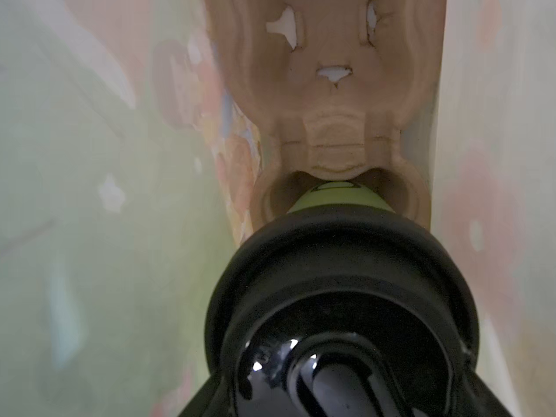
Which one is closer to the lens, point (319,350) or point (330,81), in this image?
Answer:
Looks like point (319,350).
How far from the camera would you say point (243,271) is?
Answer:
It's about 85 millimeters away.
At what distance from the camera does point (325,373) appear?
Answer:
The depth is 70 millimeters.
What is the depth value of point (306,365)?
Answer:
That's 71 millimeters.
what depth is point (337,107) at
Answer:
The depth is 147 millimeters.
